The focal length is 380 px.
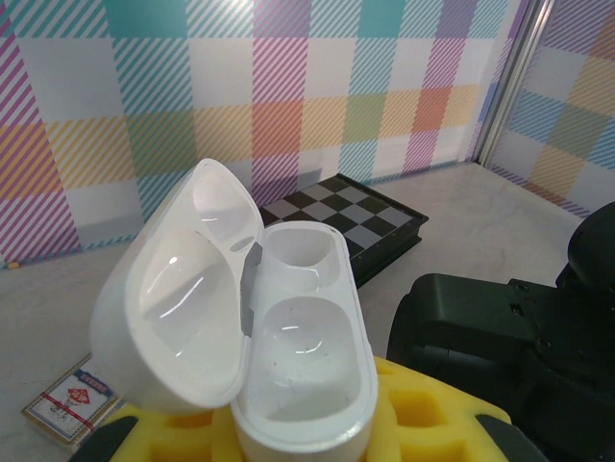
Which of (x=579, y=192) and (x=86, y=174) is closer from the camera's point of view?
(x=86, y=174)

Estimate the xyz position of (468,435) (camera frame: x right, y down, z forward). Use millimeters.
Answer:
(25, 30, 56)

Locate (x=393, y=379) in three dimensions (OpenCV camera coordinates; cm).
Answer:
(1.7, 2.8, 7.0)

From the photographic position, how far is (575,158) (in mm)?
763

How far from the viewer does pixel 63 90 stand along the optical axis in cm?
42.4

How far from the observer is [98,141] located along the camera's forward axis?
1.543 ft

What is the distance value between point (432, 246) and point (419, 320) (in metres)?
0.431

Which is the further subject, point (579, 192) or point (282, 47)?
point (579, 192)

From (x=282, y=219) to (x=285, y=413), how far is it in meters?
0.477

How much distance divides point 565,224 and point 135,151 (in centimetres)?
72.8

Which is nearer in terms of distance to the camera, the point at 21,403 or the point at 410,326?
the point at 410,326

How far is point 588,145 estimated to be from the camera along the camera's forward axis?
2.422ft

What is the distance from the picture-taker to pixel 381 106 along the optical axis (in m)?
0.685

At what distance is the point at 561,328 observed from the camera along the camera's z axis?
0.174 m

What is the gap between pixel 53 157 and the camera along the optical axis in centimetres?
45.4

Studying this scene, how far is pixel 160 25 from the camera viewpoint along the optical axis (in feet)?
1.445

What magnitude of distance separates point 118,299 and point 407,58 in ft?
2.357

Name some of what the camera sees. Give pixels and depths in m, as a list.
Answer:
- white case (303, 374): 0.059 m
- card deck (69, 402): 0.318 m
